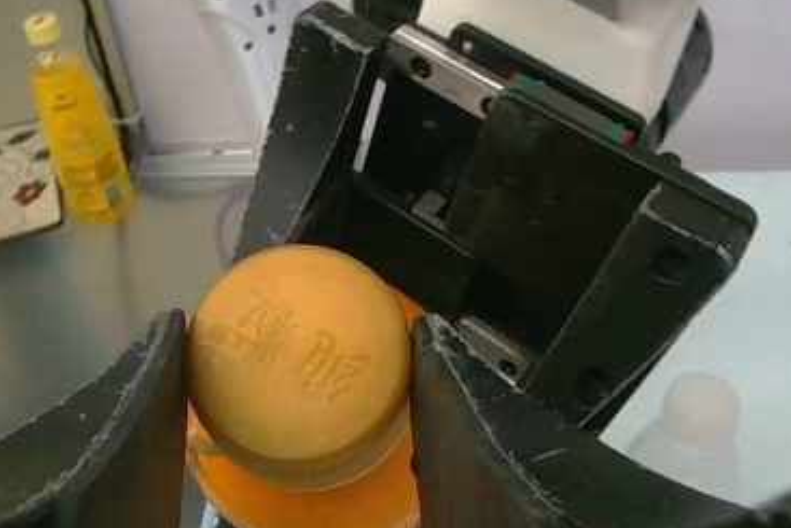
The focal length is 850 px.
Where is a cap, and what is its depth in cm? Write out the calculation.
Location: (298, 341)
Opposite edges: (299, 246), (299, 488)
Apparent size = 488 - 246 = 242 px
Physical size ≈ 4.1 cm
Distance = focal length * physical size / apparent size = 850 * 4.1 / 242 = 14.4 cm
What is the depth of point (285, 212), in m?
0.215
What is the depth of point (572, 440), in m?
0.088
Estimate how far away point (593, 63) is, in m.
0.187
